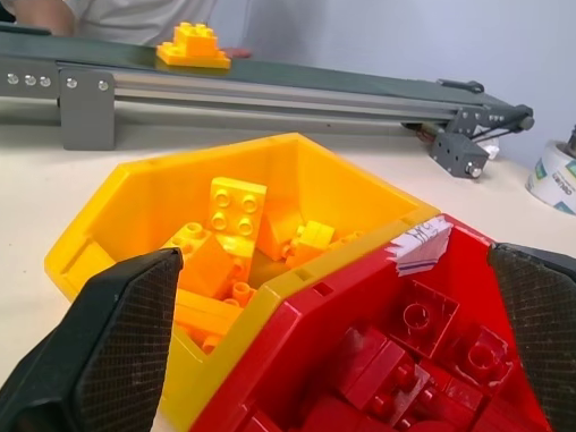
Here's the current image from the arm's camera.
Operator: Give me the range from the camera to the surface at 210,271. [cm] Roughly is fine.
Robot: About 22 centimetres.
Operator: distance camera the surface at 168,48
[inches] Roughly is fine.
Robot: About 17 inches.
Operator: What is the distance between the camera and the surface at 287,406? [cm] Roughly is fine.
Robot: About 17 centimetres.
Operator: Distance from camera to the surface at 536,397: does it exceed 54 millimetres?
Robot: Yes.
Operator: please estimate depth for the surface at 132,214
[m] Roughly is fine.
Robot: About 0.22 metres.
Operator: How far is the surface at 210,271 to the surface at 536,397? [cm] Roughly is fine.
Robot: About 16 centimetres.
